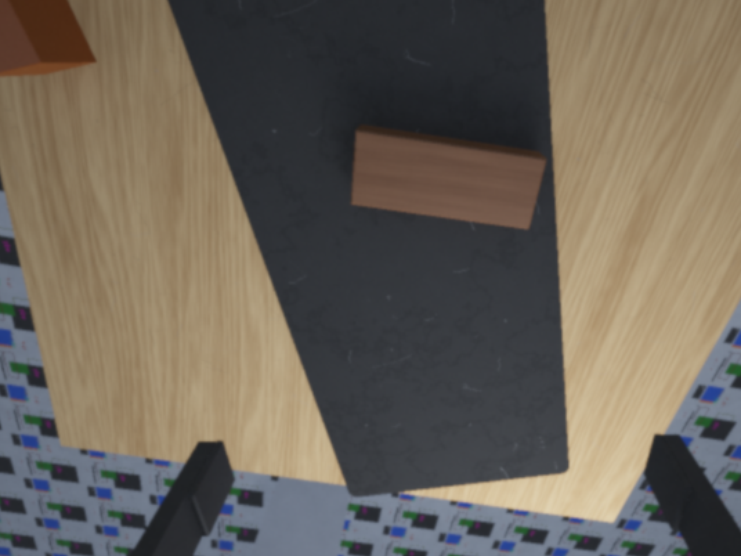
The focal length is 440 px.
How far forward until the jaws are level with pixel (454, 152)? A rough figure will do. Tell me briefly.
19 cm forward.

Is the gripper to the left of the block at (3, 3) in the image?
No.

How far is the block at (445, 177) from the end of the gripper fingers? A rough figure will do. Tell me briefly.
Estimated at 19 cm.

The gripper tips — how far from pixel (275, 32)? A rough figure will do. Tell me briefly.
My estimate: 25 cm.

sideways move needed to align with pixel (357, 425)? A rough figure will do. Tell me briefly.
Something like 7 cm to the left.

